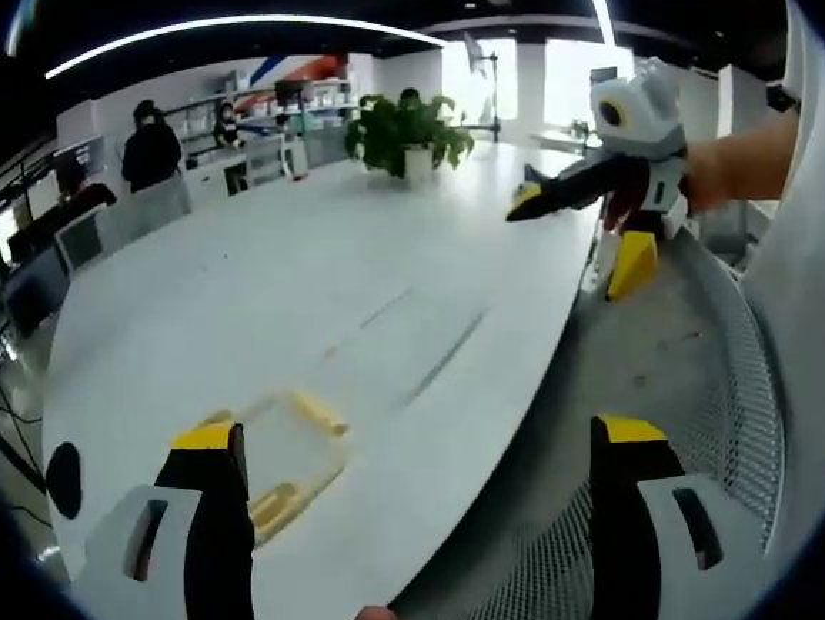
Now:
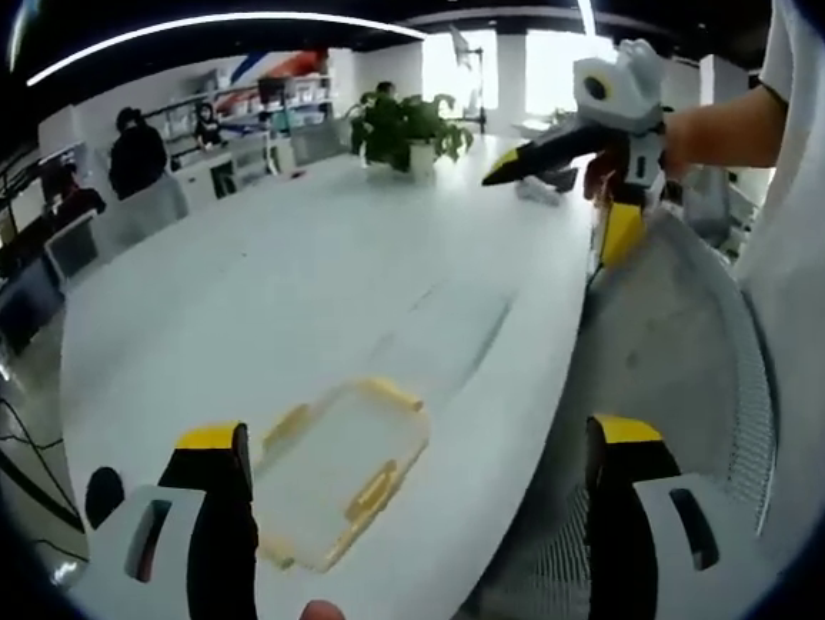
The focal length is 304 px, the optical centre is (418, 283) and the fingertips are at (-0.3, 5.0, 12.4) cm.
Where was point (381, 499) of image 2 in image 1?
[279, 519]
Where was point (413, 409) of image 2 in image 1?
[334, 432]
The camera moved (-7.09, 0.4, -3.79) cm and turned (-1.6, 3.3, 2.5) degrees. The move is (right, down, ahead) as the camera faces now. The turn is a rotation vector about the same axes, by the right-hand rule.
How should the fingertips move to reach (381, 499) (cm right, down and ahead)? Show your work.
In image 1: (279, 519)
Lens distortion: too large to triangulate
Depth by eye ≈ 18.8 cm
Right of the camera ≈ -2.8 cm
Down from the camera ≈ 16.4 cm
From the fingertips = (right, down, depth) - fingertips = (-2.8, 16.4, 18.8) - (-0.3, 5.0, 12.4) = (-2.5, 11.4, 6.4) cm
Would closing now pinch that exact spot? no
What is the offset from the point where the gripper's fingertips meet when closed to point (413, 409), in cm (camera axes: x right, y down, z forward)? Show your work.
In image 1: (334, 432)
Lens distortion: too large to triangulate
Depth by eye ≈ 26.1 cm
Right of the camera ≈ -0.5 cm
Down from the camera ≈ 11.4 cm
From the fingertips = (right, down, depth) - fingertips = (-0.5, 11.4, 26.1) - (-0.3, 5.0, 12.4) = (-0.2, 6.4, 13.7) cm
Would closing now pinch that exact spot? no
